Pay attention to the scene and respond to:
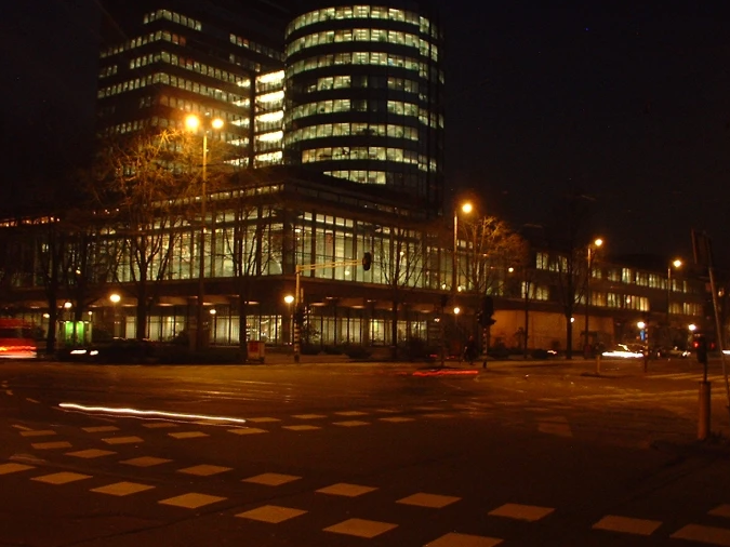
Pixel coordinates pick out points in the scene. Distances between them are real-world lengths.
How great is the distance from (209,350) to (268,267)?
65.3 feet

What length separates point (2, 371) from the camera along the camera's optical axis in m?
36.5

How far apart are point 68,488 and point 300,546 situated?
12.9ft

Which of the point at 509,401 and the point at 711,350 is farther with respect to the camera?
the point at 509,401

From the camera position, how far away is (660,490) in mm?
10120

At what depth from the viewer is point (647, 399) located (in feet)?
85.6

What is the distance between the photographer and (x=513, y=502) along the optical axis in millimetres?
9232

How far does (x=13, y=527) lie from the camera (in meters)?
7.92

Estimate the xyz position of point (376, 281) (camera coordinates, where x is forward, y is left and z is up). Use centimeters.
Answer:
(7875, -115, -78)

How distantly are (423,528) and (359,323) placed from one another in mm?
71703

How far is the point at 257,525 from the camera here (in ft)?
26.4

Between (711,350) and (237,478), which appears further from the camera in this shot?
(711,350)

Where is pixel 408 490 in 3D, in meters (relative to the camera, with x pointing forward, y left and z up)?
(9.86, -0.52, -2.62)

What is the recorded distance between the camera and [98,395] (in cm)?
2314

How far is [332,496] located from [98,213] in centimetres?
4349

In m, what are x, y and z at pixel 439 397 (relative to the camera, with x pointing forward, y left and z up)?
(25.35, -2.32, -3.85)

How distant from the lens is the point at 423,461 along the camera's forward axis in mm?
12089

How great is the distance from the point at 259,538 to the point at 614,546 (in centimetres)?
325

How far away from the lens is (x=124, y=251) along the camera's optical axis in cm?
6043

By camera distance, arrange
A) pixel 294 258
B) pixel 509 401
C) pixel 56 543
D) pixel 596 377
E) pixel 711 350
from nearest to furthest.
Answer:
pixel 56 543 → pixel 711 350 → pixel 509 401 → pixel 596 377 → pixel 294 258

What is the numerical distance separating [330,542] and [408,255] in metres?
65.4

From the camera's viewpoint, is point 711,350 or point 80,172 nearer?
point 711,350

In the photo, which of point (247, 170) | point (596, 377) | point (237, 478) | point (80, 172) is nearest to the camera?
point (237, 478)
